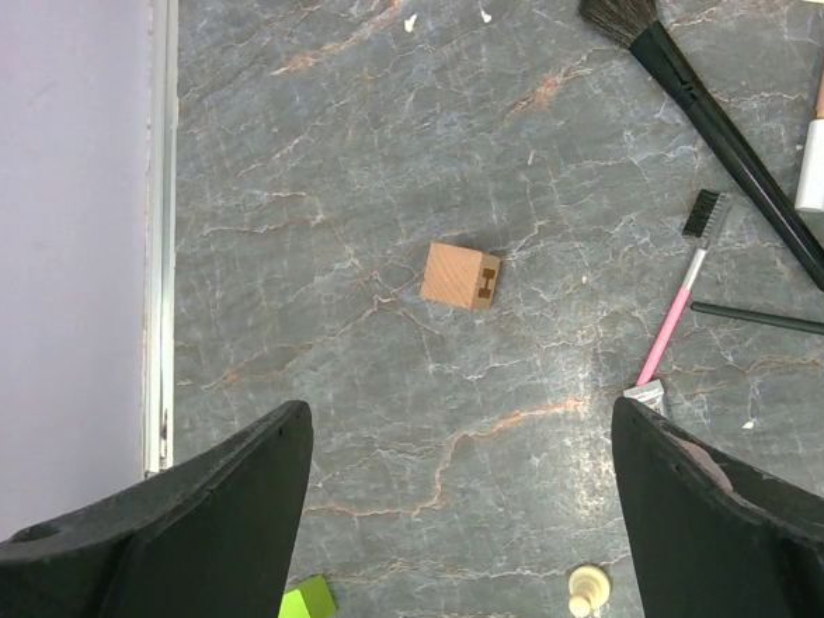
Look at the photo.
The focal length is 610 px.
width of the brown cube? Round it.
Answer: about 4 centimeters
Checking: how far is the brown cube from my camera right now? Round it.
Answer: about 31 centimeters
How far is the black makeup brush at x=645, y=38 to the brown cube at x=459, y=267? Round it.
Answer: about 14 centimeters
